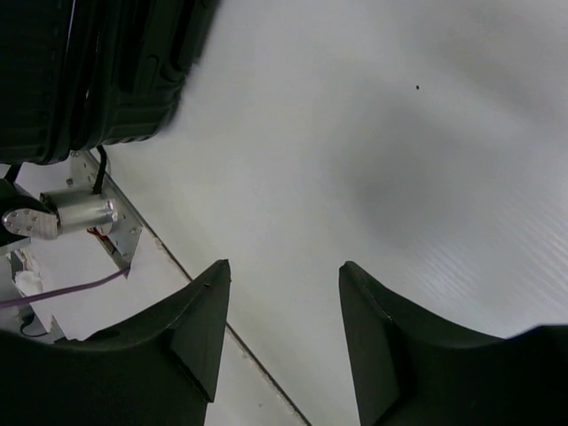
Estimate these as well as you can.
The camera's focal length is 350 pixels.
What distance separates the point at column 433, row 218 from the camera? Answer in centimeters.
26.5
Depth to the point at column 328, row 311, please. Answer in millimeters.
346
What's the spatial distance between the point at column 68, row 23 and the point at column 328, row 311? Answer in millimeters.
323
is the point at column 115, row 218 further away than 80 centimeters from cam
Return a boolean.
False
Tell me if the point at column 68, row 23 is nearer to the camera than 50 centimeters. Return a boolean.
True
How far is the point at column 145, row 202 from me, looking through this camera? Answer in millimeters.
493
